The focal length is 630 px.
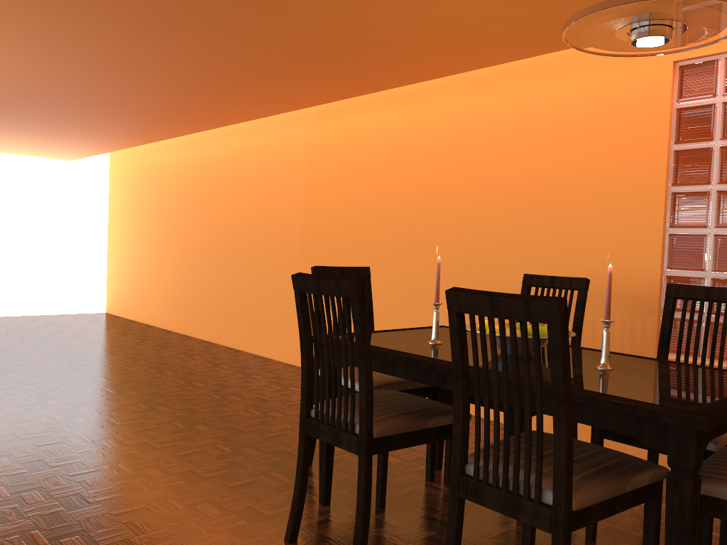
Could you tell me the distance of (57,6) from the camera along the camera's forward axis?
229 cm

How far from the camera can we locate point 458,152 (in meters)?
3.49

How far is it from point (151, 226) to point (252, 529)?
5.03 meters

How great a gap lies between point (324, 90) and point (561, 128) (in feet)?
4.08

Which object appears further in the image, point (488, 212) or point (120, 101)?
point (120, 101)

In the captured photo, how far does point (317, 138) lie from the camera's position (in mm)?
4420

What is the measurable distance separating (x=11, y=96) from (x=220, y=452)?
2.69 metres

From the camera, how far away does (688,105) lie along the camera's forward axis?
2.61 metres

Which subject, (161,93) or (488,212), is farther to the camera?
(161,93)

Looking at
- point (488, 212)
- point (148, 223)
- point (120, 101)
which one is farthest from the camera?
point (148, 223)

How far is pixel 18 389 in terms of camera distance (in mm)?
3551

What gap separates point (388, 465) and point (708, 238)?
1.59 m

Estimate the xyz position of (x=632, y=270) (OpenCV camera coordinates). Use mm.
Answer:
(1183, -11, 2764)

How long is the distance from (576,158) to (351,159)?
162 centimetres

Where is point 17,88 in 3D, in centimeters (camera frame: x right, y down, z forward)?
(-199, -106, 362)

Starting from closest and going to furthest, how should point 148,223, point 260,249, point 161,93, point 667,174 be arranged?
point 667,174 < point 161,93 < point 260,249 < point 148,223

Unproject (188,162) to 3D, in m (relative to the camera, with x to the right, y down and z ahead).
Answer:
(-1.63, -1.02, 5.86)

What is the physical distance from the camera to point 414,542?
1895mm

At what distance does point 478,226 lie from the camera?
133 inches

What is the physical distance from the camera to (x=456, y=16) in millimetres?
2238

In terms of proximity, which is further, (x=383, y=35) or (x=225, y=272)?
(x=225, y=272)

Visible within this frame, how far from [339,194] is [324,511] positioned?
2.52 m

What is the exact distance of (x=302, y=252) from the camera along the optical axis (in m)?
4.55
